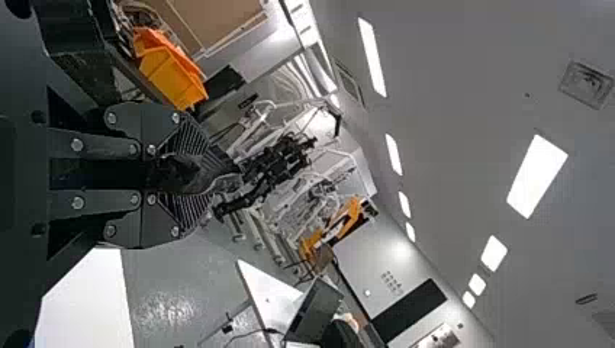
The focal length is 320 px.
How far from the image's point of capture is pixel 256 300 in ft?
3.467

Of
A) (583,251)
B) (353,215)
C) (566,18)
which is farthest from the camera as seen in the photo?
(353,215)

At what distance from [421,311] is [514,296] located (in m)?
2.692

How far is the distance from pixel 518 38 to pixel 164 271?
2.819m

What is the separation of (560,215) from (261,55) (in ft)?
14.681

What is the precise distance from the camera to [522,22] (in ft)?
6.588

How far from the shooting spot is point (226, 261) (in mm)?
2980

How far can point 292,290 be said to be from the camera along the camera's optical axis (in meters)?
1.508

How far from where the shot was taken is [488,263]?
5094mm

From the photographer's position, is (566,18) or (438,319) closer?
(566,18)

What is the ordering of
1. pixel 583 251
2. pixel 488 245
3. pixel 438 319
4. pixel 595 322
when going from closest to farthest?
pixel 583 251
pixel 595 322
pixel 488 245
pixel 438 319

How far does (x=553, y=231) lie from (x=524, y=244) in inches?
28.76

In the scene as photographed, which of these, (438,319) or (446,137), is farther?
(438,319)

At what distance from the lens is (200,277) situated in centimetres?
238.0

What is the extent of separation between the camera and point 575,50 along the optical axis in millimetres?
1821

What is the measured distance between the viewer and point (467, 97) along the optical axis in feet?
9.839

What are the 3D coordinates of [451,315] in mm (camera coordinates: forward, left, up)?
(7264, -3235, -3324)

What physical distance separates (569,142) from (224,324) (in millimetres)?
2582

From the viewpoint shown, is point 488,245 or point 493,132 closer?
point 493,132

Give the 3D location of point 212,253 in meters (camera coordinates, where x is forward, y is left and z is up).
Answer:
(2.826, 0.898, -0.725)

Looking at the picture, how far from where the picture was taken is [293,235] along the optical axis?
574.2 centimetres

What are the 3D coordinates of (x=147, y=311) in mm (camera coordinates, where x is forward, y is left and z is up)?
(1682, 889, -747)

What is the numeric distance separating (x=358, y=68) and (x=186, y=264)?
12.858ft
